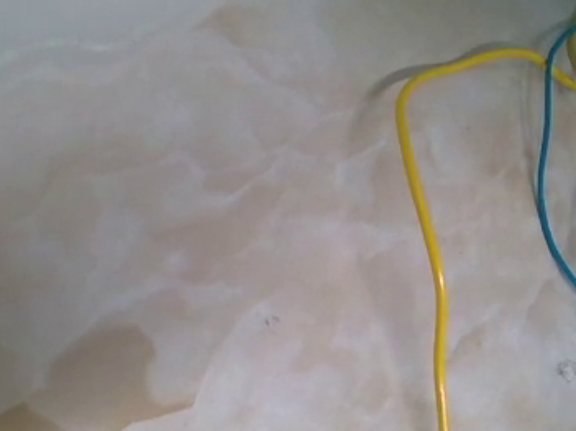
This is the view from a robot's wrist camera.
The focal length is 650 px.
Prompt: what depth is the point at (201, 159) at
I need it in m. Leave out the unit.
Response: 0.164

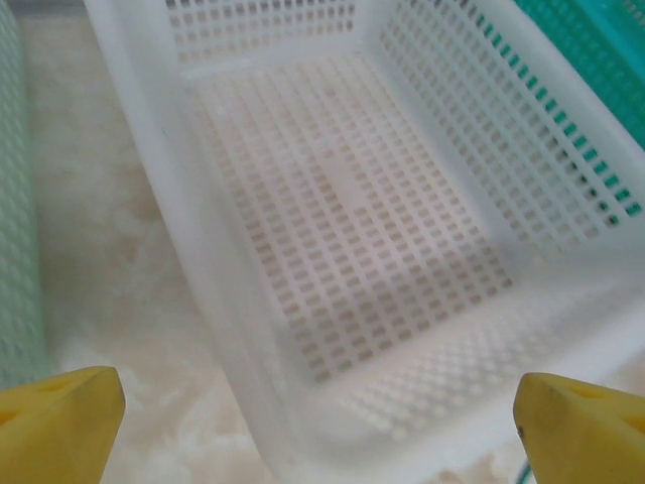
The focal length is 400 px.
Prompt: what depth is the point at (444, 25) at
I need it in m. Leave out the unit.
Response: 0.314

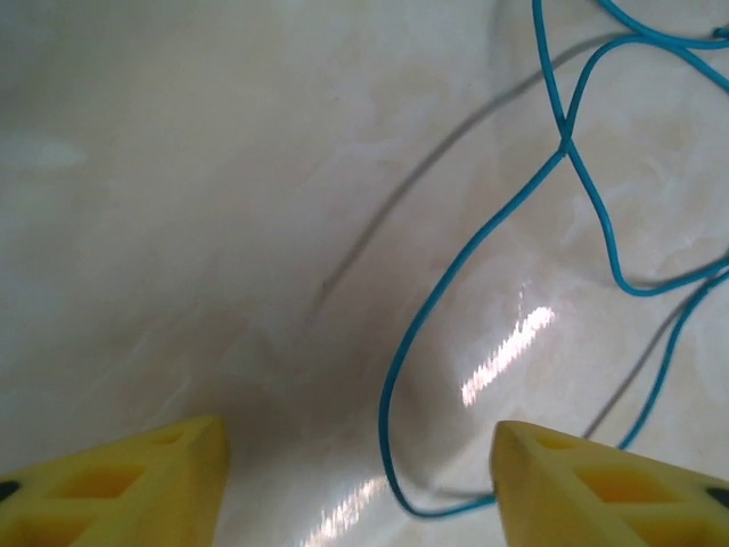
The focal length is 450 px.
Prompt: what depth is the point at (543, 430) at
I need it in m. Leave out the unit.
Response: 0.085

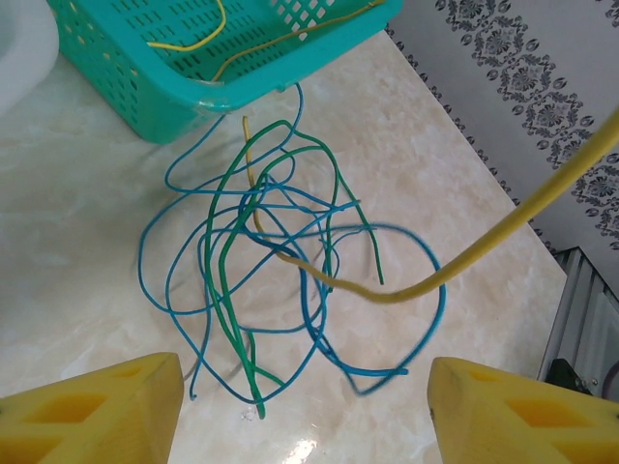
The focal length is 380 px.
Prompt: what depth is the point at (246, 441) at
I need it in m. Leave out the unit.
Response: 0.231

